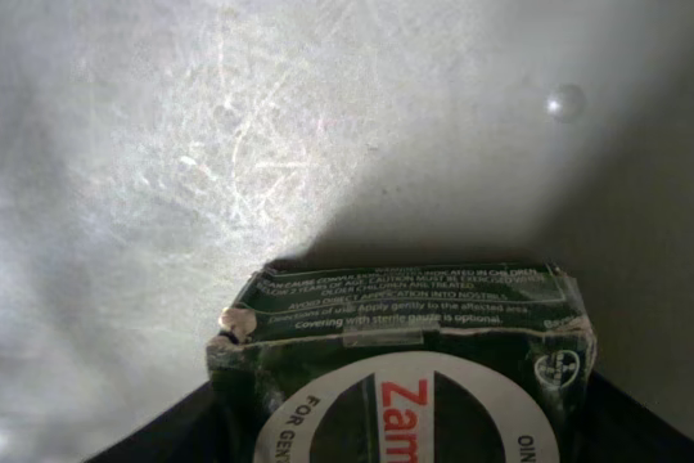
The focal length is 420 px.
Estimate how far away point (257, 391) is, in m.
0.07
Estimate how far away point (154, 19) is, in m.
0.07
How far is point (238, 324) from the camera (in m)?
0.07
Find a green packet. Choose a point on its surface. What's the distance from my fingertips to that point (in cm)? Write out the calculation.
Where the fingertips would meet: pixel (396, 380), depth ≈ 9.5 cm
Green packet: pixel (400, 364), depth ≈ 6.6 cm
Forward = object depth − fingertip depth = 6.6 − 9.5 = -2.9 cm
Right of the fingertips ≈ 0.1 cm
Down from the fingertips ≈ -1.3 cm
Straight-line distance = √(forward² + right² + down²) = √((-2.9)² + 0.1² + (-1.3)²) = 3.2 cm
